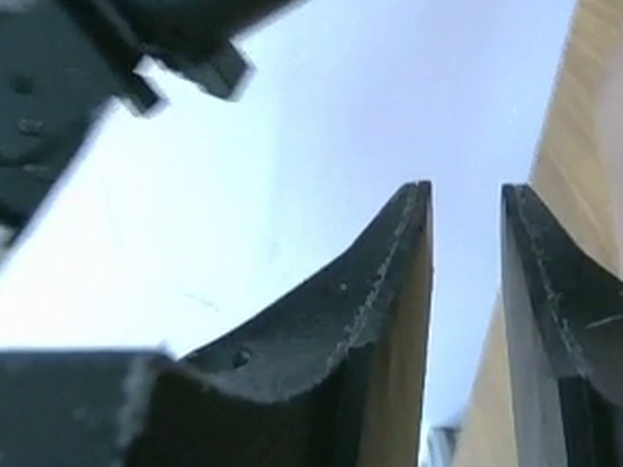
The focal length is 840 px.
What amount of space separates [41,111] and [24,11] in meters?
0.032

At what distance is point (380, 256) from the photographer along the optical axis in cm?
12.5

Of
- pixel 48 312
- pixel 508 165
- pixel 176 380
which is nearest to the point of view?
pixel 176 380

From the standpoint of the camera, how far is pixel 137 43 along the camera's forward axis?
10.91 inches

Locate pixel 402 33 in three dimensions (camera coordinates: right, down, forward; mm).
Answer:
(62, -139, 567)

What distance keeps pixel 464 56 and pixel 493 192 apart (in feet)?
0.363

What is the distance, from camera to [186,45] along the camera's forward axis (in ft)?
0.929

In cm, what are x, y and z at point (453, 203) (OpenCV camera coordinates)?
(10.8, -2.3, 62.9)

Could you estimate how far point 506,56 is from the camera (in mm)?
573

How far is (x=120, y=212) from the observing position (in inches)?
24.96

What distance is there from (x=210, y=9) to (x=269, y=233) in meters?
0.373

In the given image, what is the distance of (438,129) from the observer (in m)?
0.601

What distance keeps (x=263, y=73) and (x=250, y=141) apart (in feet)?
0.172

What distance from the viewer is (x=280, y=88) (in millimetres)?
587

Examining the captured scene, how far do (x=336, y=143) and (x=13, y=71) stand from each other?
1.140ft

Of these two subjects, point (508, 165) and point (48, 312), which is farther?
point (48, 312)

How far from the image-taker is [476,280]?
0.660 metres

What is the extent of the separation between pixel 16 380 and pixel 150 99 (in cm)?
25.3

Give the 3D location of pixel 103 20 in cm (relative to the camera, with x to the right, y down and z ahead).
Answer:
(-6.4, -6.7, 27.1)

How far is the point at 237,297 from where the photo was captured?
669 mm

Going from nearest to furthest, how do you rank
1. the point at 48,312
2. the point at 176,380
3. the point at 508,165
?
the point at 176,380
the point at 508,165
the point at 48,312
